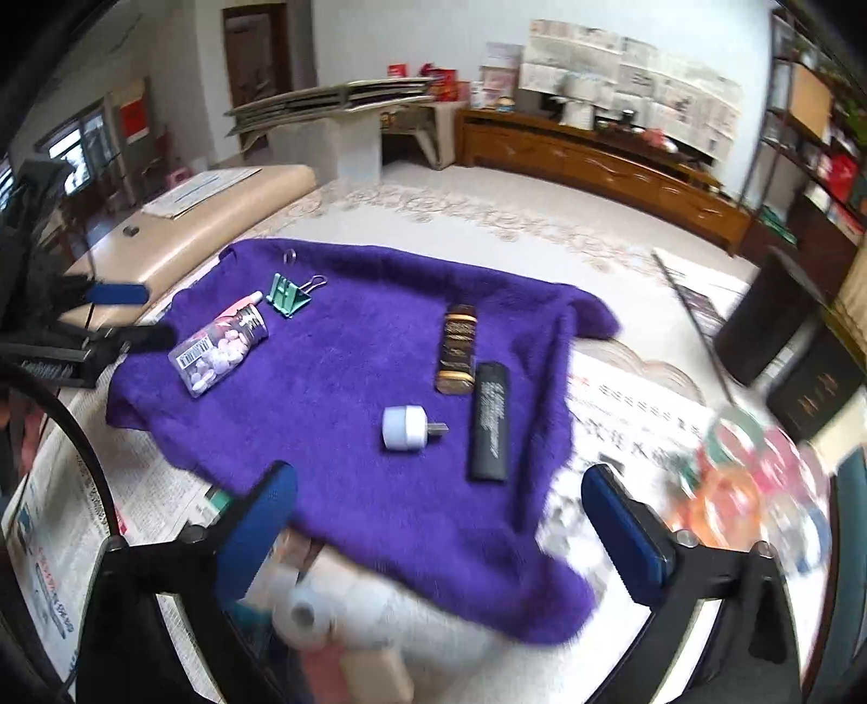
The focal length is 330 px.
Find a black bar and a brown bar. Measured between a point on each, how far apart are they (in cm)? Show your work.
Black bar: pixel (491, 428), depth ≈ 18.5 cm
Brown bar: pixel (458, 350), depth ≈ 22.3 cm
Difference across the image ≈ 4.9 cm
Depth difference = 22.3 - 18.5 = 3.8 cm
Straight-line distance = sqrt(difference across the image^2 + depth difference^2) = sqrt(4.9^2 + 3.8^2) = 6.2 cm
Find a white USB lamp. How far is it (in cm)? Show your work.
Pixel: (407, 428)
Edges: (382, 430), (446, 425)
Apparent size = sqrt((446 - 382)^2 + (430 - 425)^2) = 64 px
Physical size ≈ 3.5 cm
Depth = focal length * physical size / apparent size = 330 * 3.5 / 64 = 18.0 cm
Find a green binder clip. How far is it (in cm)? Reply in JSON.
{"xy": [288, 295], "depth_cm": 25.8}
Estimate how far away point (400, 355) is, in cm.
23.3
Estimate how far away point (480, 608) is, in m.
0.12
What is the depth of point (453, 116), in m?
1.56
